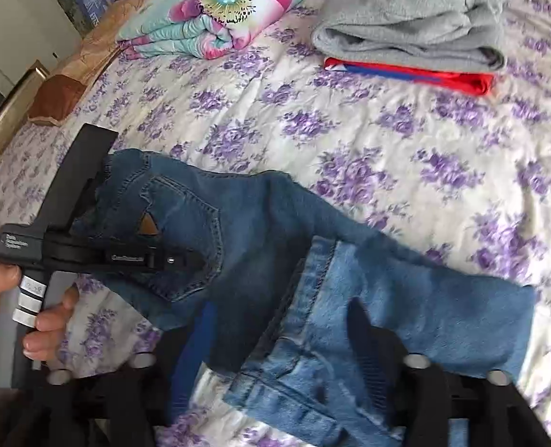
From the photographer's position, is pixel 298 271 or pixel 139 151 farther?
pixel 139 151

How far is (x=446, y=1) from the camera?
20.5 cm

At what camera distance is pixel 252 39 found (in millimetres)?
430

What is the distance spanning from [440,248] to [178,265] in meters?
0.22

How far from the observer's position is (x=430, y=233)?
0.732ft

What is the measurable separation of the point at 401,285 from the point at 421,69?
269 millimetres

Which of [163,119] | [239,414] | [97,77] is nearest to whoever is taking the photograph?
[239,414]

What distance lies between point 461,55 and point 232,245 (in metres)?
0.33

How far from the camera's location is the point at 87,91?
1.950 ft

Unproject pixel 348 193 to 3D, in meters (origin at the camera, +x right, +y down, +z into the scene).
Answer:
(0.068, -0.029, 0.269)

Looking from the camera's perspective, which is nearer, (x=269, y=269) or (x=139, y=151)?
(x=269, y=269)

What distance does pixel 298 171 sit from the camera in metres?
0.30

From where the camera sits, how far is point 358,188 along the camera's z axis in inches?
10.48

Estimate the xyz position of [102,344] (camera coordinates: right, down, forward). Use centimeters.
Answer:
(-19.6, 13.5, 27.2)

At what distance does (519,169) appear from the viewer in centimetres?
21.8

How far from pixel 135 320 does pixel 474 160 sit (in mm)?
382

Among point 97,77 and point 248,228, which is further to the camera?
point 97,77

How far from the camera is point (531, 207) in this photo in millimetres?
199

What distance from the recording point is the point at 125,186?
0.986 ft

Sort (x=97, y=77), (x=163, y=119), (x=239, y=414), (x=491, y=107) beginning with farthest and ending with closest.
(x=97, y=77) → (x=163, y=119) → (x=491, y=107) → (x=239, y=414)

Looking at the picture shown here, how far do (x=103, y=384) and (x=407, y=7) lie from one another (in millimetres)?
374

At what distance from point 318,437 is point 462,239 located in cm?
19.1

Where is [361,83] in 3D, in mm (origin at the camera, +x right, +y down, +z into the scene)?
(107, -176, 329)
